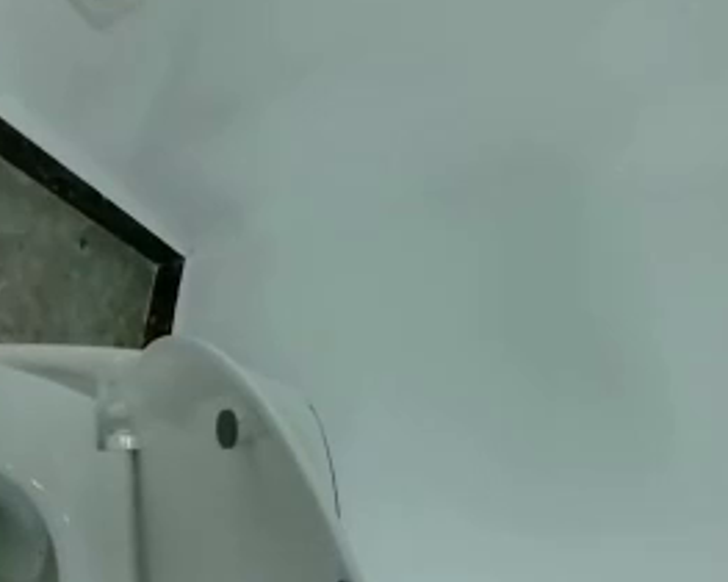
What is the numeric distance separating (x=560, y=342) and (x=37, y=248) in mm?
1030

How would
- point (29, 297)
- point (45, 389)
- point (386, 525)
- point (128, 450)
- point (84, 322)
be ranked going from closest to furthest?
point (45, 389) < point (128, 450) < point (386, 525) < point (29, 297) < point (84, 322)

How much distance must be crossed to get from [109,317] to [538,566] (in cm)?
103.6

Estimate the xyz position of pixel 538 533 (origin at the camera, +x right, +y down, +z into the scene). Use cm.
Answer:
(28.2, 37.6, 55.6)

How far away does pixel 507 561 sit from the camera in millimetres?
550

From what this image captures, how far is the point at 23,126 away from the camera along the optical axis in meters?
0.657

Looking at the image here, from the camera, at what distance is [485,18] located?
1.860 ft

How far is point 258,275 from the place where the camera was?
955mm

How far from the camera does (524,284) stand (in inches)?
29.54

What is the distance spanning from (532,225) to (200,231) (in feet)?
2.471

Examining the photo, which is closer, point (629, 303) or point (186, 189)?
point (629, 303)

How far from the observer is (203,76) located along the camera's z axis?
0.649 meters

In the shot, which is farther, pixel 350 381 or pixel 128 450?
pixel 350 381

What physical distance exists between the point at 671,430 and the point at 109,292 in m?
1.196

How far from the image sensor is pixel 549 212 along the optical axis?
80.1cm

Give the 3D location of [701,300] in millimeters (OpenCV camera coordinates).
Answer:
(602, -11, 632)

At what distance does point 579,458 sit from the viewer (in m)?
0.589

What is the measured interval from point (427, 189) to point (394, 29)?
1.226 feet

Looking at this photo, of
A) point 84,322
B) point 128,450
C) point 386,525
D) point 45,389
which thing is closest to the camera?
point 45,389

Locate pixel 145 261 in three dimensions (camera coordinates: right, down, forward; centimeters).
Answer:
(-58.0, -9.5, 106.6)

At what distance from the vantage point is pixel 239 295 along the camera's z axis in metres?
0.950

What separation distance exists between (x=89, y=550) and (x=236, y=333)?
62.6cm

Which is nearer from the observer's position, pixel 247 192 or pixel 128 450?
pixel 128 450
